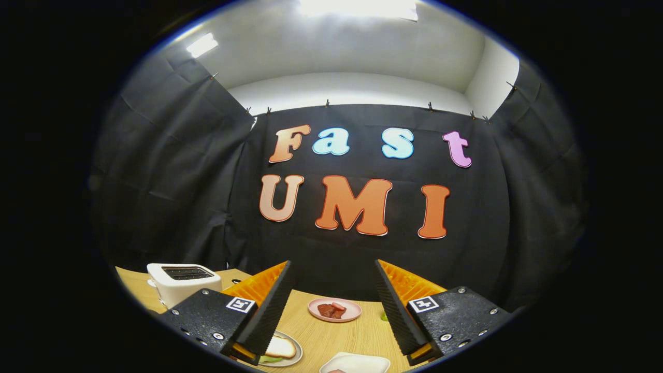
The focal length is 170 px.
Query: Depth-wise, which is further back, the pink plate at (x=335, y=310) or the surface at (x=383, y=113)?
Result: I think the surface at (x=383, y=113).
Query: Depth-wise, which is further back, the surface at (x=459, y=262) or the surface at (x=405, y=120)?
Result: I think the surface at (x=405, y=120).
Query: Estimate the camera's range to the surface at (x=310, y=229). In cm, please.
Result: Looks like 87.0 centimetres.
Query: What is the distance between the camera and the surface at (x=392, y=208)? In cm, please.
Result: That's 80.4 centimetres.
